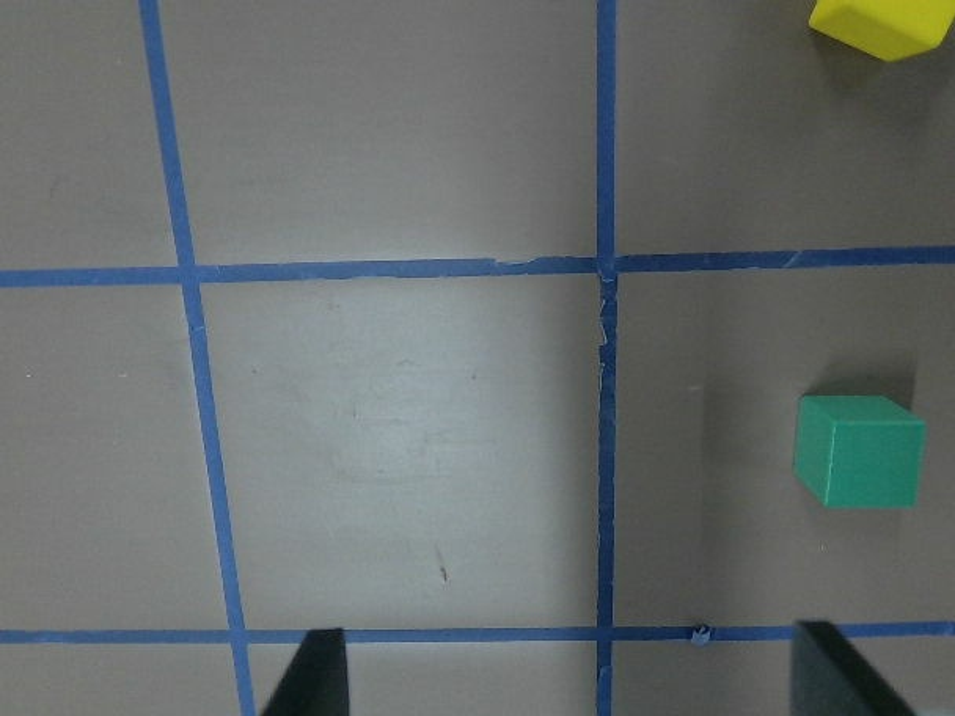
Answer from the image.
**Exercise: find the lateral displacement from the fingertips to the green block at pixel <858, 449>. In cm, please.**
17.0 centimetres right

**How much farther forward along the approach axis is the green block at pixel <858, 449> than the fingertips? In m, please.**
0.225 metres

